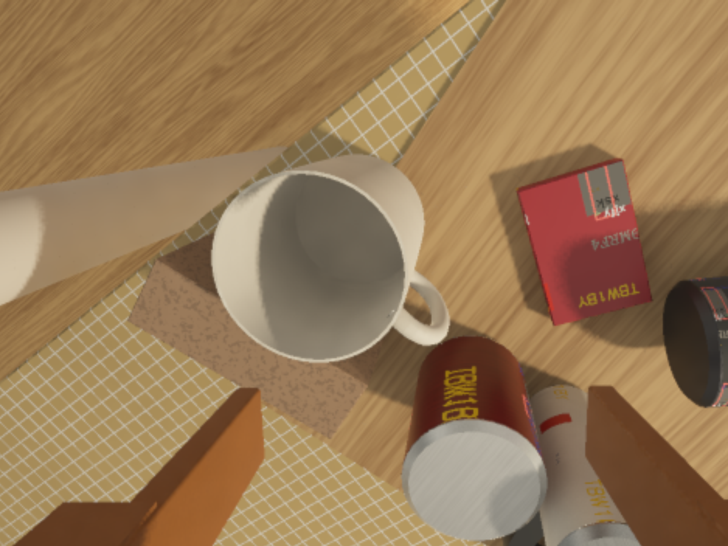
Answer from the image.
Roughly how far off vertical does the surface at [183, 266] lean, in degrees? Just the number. 1
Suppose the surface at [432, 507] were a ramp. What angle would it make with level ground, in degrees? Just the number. 0
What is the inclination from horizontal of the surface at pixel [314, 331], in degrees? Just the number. 90
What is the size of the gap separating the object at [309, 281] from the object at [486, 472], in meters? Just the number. 0.03
